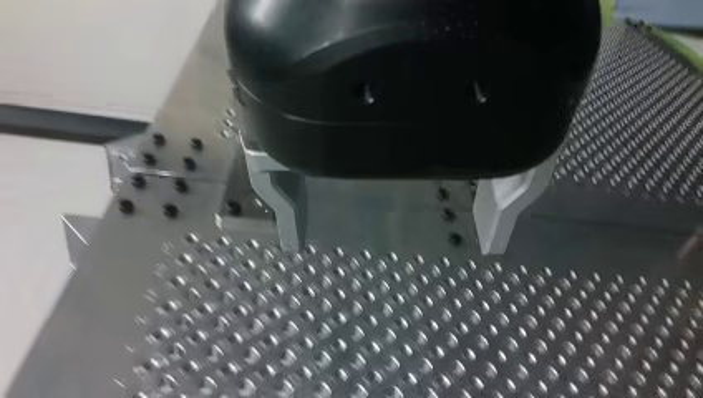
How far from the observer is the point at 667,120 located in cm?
66.4

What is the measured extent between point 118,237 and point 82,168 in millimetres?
132

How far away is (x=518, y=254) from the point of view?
0.391m

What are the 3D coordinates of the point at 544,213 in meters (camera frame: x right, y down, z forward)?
(0.165, -0.001, 0.443)

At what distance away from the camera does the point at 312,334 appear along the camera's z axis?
0.982 feet

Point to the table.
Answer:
(415, 330)

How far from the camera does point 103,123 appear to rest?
0.480 m

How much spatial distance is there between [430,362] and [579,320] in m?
0.121

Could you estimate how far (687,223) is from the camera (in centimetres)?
47.3

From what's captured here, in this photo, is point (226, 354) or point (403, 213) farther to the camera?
point (403, 213)

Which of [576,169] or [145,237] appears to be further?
[576,169]

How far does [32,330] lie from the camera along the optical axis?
28.5 centimetres

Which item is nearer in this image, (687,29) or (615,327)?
(615,327)

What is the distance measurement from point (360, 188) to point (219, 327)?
0.176 m

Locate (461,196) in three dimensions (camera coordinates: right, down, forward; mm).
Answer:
(91, -16, 439)

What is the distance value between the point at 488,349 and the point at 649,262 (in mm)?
192

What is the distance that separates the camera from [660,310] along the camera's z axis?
37.0 cm

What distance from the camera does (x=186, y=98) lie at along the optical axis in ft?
1.586
